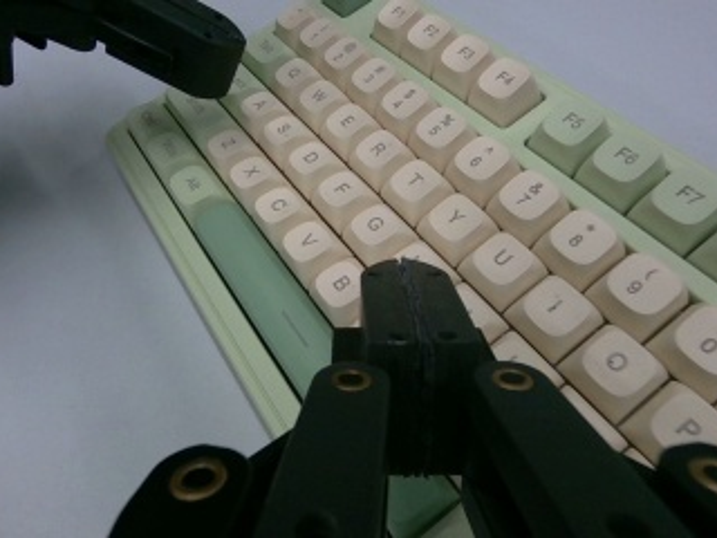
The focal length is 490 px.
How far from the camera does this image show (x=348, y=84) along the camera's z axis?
0.601 feet

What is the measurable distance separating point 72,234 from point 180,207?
70mm

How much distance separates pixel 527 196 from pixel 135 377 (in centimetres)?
14.0

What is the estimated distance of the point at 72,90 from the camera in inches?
10.47

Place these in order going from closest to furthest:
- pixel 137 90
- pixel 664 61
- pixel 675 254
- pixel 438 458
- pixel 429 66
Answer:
pixel 438 458 → pixel 675 254 → pixel 429 66 → pixel 664 61 → pixel 137 90

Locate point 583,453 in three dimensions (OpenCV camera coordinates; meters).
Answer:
(0.025, 0.020, 0.054)

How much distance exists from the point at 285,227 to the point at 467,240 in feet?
0.184

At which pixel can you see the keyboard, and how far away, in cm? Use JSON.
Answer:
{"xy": [554, 202], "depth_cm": 13.4}

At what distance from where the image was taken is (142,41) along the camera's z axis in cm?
15.1

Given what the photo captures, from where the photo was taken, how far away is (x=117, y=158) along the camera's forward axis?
198 mm

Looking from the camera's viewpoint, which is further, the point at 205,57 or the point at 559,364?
the point at 205,57

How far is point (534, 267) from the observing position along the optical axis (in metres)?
0.129

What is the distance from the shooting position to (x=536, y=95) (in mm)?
159

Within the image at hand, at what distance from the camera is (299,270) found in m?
0.145

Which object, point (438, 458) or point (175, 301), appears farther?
point (175, 301)

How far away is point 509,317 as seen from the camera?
5.04 inches

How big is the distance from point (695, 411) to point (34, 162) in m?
0.280

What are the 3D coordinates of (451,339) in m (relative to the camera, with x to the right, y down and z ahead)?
(0.014, 0.011, 0.076)
